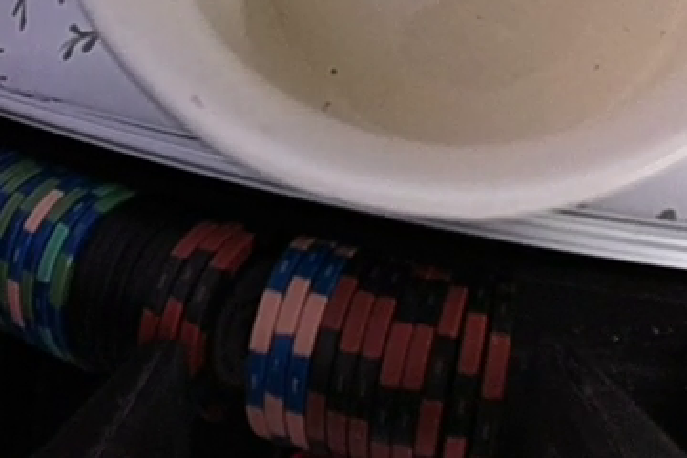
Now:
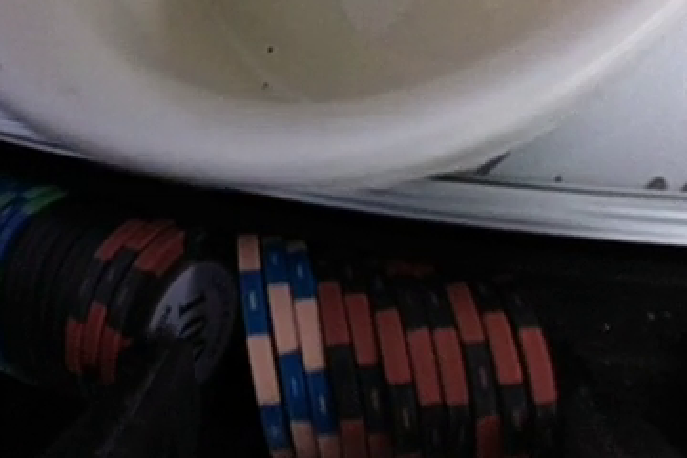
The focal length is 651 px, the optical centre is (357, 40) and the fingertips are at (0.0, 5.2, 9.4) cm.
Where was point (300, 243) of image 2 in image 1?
[350, 249]
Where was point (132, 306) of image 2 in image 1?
[209, 302]
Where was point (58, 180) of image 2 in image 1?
[124, 179]
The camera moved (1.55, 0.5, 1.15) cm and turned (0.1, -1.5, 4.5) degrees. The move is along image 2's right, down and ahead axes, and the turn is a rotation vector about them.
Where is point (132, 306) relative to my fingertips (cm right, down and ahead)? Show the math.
Same point in image 1: (209, 302)
Lens distortion: too large to triangulate
Estimated depth ≈ 9.0 cm
Right of the camera ≈ -3.4 cm
Down from the camera ≈ 4.1 cm
From the fingertips = (right, down, depth) - fingertips = (-3.4, 4.1, 9.0) - (0.0, 5.2, 9.4) = (-3.4, -1.1, -0.4) cm
Between the fingers? maybe
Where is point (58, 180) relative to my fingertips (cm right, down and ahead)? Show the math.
Same point in image 1: (124, 179)
Lens distortion: too large to triangulate
Estimated depth ≈ 10.9 cm
Right of the camera ≈ -5.5 cm
Down from the camera ≈ 2.6 cm
From the fingertips = (right, down, depth) - fingertips = (-5.5, 2.6, 10.9) - (0.0, 5.2, 9.4) = (-5.5, -2.6, 1.5) cm
Between the fingers? no
